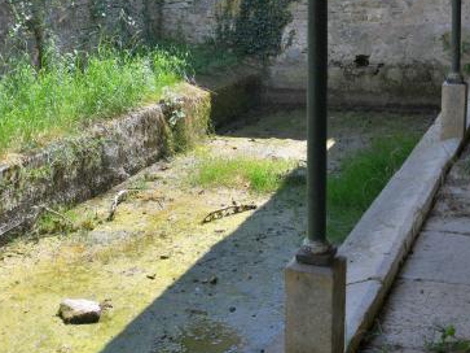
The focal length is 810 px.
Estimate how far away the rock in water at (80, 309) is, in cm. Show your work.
Endpoints: (57, 311), (102, 312)
Physical size ≈ 24.5 cm
Size in the image = √((102 − 57)² + (312 − 311)²) = 45 px
Depth = focal length × physical size / size in the image = 810 × 24.5 / 45 = 441.0 cm
